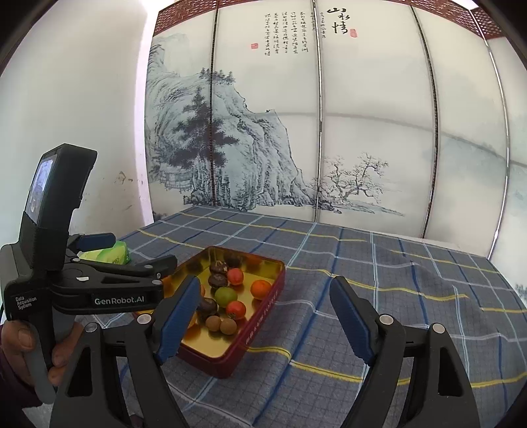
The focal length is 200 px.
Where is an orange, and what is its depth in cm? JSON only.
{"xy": [260, 287], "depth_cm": 33.6}
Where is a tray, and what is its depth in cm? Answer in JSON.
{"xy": [202, 343], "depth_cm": 24.8}
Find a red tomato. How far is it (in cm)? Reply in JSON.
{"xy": [235, 309], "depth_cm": 29.0}
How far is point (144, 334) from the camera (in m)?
0.06
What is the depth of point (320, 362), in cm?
21.7
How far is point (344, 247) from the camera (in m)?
0.54
